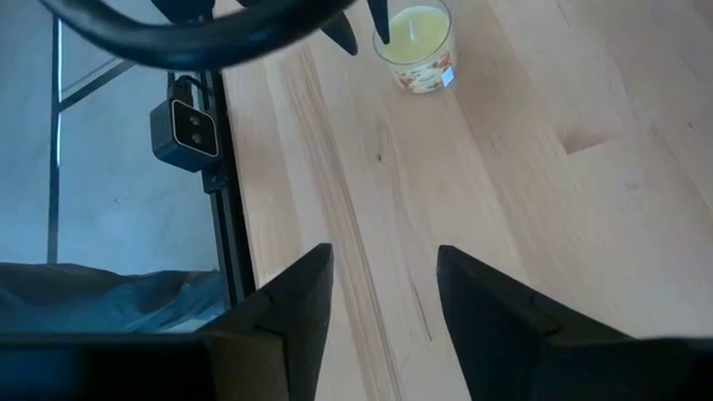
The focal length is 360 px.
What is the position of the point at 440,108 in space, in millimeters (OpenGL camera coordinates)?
(60, 63, -256)

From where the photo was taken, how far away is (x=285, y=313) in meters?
0.065

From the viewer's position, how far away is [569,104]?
0.736ft

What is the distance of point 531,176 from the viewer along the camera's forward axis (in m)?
0.223

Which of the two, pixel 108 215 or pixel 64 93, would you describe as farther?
pixel 64 93

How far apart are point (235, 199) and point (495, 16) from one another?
24.8 cm

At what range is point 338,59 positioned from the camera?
0.300 meters

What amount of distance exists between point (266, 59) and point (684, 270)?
335mm

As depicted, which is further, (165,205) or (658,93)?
(165,205)

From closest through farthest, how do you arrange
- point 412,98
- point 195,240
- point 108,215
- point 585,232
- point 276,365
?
1. point 276,365
2. point 585,232
3. point 412,98
4. point 195,240
5. point 108,215

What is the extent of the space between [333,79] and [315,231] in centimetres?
12.5

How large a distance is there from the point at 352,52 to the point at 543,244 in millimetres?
173

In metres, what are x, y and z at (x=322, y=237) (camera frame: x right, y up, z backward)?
(-0.024, -0.029, -0.268)

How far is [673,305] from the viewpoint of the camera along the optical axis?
0.184 m

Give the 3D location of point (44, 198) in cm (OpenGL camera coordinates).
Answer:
(-159.7, -0.4, -183.8)

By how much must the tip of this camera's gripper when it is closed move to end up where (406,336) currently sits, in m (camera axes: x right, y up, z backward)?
(0.022, -0.070, -0.120)

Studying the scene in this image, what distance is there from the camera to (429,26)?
0.233 m

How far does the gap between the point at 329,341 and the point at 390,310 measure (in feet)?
0.162

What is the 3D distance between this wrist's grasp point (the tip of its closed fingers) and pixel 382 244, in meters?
0.141

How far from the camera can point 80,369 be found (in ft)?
0.112

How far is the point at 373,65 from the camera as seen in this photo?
28.6 cm

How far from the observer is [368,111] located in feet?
0.912

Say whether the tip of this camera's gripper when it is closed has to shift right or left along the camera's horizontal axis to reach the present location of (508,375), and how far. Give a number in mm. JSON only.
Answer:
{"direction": "right", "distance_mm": 18}

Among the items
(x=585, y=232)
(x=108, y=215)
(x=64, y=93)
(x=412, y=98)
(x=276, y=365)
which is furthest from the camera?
(x=64, y=93)

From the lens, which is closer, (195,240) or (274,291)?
(274,291)

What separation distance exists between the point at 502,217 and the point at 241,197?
20.8 cm

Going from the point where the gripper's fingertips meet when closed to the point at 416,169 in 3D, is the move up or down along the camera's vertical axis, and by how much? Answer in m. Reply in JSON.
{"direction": "up", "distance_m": 0.038}
